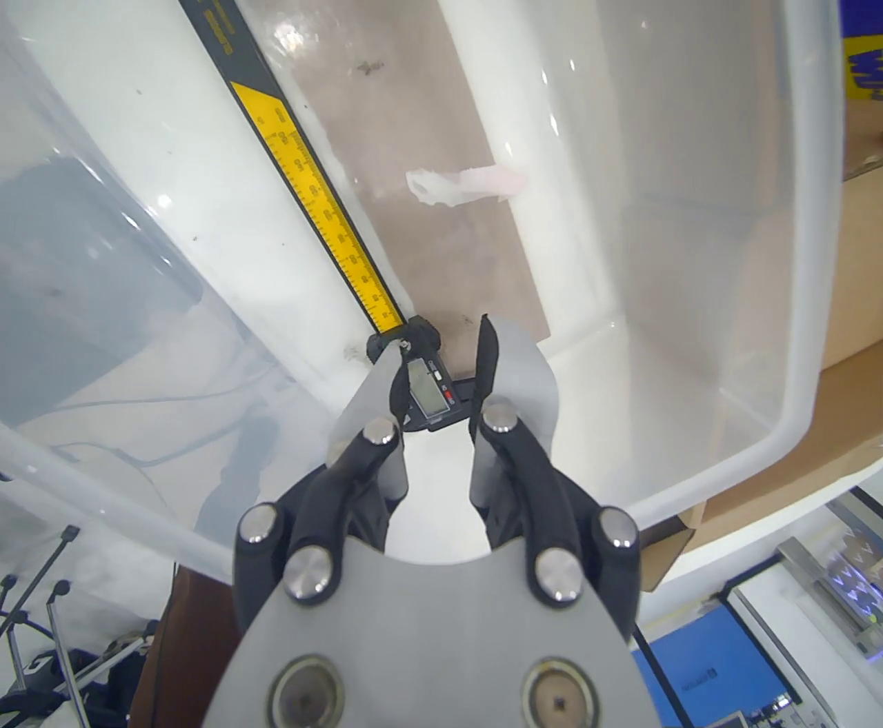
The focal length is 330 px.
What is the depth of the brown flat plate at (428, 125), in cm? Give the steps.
Actual size: about 5.8 cm
Edges: (354, 192), (480, 119)
Apparent size = sqrt((480 - 354)^2 + (192 - 119)^2) = 146 px
Distance from the camera = focal length * actual size / apparent size = 330 * 5.8 / 146 = 13.1 cm
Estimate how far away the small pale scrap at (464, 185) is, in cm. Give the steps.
Actual size: about 5.0 cm
Edges: (410, 189), (525, 182)
Apparent size = sqrt((525 - 410)^2 + (189 - 182)^2) = 115 px
Distance from the camera = focal length * actual size / apparent size = 330 * 5.0 / 115 = 14.3 cm
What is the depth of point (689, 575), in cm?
262.6
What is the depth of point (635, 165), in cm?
12.3
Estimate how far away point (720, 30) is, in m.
0.071
